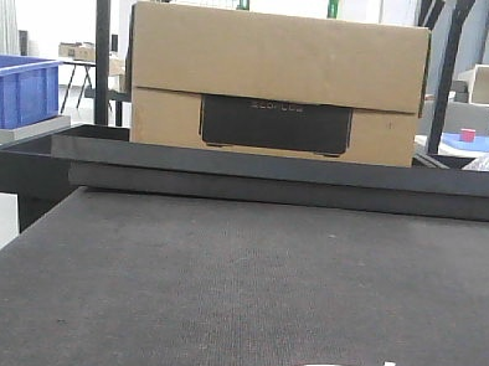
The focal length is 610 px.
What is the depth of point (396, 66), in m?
0.953
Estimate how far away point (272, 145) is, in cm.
98.4
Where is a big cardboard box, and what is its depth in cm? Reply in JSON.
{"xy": [274, 82], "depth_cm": 95.7}
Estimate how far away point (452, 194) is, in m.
0.986
